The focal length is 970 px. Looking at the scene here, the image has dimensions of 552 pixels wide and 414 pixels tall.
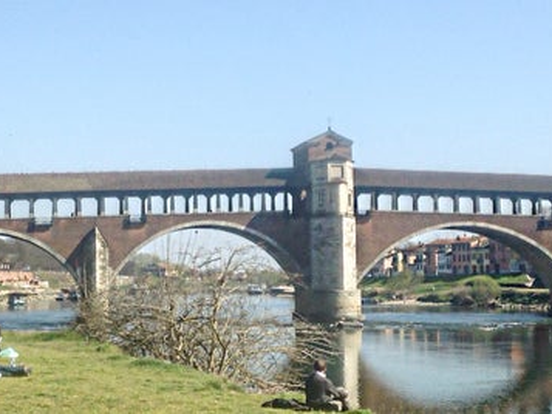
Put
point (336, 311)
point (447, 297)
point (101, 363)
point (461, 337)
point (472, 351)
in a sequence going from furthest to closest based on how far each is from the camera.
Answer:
point (447, 297) → point (336, 311) → point (461, 337) → point (472, 351) → point (101, 363)

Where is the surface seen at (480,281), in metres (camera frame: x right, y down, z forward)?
(15.43, 5.67, 73.74)

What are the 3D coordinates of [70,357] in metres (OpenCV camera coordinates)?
(-3.88, 2.85, 18.38)

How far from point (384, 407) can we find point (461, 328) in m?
26.0

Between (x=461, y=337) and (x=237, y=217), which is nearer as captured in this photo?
(x=461, y=337)

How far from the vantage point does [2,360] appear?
55.1 ft

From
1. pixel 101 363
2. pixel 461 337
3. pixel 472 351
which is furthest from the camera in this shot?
pixel 461 337

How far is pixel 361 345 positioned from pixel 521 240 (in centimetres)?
1925

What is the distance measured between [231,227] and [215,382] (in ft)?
111

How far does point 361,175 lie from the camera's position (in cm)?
5120

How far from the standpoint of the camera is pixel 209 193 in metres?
49.3

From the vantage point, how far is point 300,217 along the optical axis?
1977 inches

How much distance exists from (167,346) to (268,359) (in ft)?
10.7

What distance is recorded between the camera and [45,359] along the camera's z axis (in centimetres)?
1786

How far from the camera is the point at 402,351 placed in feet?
113

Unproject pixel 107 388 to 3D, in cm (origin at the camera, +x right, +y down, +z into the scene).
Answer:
(-234, 252, 1353)

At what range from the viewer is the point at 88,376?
15.0 meters

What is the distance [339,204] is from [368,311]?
19.7 m

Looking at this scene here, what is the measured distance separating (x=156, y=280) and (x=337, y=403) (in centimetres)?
830

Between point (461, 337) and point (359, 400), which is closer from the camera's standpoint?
point (359, 400)

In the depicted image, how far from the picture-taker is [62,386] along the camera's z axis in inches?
522

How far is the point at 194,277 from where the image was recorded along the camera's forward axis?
782 inches

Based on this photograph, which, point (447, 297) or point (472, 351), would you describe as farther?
point (447, 297)
